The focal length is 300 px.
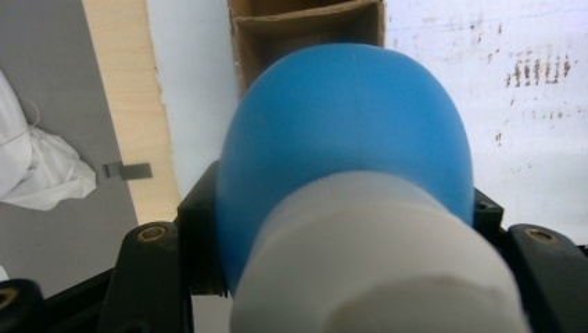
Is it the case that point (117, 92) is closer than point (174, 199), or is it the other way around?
point (117, 92)

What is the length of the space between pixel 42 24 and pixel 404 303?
1.39m

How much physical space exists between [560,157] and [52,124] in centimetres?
141.7

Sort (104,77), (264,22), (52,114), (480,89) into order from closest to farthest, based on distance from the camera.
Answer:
(264,22), (480,89), (104,77), (52,114)

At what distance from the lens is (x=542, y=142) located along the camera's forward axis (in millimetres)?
375

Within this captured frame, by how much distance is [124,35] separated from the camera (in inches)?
14.45

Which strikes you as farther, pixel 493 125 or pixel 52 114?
pixel 52 114

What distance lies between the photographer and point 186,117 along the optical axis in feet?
1.26

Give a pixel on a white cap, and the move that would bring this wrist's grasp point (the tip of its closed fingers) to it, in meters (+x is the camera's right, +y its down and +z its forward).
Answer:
[375, 264], offset (0.005, 0.010, -0.060)

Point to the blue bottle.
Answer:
[347,131]

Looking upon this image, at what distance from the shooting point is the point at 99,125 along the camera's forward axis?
1.10 metres

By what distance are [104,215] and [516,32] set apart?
53.50 inches

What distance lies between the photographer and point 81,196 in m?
1.16

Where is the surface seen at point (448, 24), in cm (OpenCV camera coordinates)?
(17.6, -16.3, 34.2)

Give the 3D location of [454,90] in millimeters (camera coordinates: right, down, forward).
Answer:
(193, -91, 361)

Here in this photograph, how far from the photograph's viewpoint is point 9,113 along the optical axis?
103.8 cm

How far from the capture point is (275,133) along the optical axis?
0.268ft

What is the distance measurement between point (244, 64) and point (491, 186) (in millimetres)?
358

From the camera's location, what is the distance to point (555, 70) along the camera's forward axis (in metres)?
0.35
